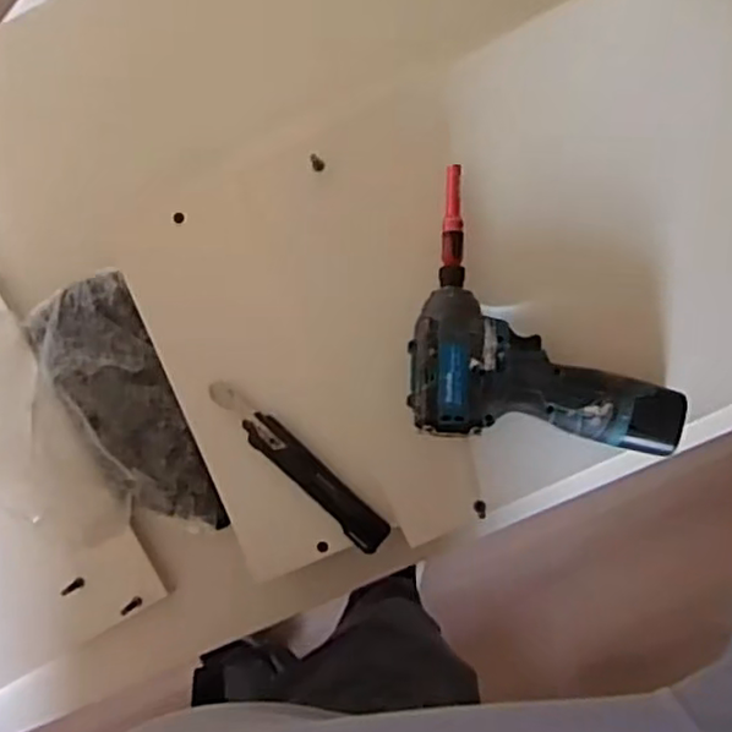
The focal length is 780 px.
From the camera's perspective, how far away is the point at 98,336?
2.235ft

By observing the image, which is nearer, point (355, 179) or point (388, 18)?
point (355, 179)

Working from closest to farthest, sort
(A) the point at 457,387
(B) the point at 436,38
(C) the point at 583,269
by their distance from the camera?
1. (A) the point at 457,387
2. (C) the point at 583,269
3. (B) the point at 436,38

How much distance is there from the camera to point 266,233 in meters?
0.644

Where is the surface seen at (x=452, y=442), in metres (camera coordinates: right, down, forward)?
(0.070, 0.062, 0.627)

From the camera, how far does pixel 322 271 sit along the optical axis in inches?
24.88

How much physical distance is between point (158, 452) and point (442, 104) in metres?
0.371

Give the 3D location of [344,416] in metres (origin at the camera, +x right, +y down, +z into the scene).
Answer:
(-0.018, 0.042, 0.639)

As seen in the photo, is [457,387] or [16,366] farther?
[16,366]

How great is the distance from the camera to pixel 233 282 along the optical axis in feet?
2.143

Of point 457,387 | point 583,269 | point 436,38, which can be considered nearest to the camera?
point 457,387

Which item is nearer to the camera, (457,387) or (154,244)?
(457,387)

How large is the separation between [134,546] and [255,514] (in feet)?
0.465

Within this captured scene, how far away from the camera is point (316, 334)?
25.12 inches

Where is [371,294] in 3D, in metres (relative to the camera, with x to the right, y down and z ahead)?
(0.004, -0.058, 0.628)

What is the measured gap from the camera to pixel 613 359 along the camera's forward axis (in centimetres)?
62.0

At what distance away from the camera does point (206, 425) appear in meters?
0.657

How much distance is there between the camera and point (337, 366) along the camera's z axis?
25.09 inches

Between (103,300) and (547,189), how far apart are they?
39.0 cm

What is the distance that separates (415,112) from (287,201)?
4.91 inches

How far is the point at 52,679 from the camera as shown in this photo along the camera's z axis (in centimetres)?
75.4

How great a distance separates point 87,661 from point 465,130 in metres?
0.601

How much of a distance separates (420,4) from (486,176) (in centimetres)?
23.2
